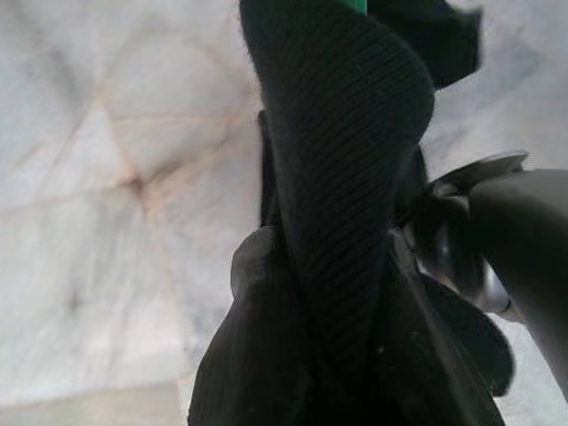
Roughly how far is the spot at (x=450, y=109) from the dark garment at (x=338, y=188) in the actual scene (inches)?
Looks like 22.8 inches.
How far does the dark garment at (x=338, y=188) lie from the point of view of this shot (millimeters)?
It's roughly 61 millimeters from the lens.
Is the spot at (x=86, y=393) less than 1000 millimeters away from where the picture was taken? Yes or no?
Yes.
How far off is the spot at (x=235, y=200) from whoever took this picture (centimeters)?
It's about 61.6 centimeters away.
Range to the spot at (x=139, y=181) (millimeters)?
I'd say 630 millimeters.
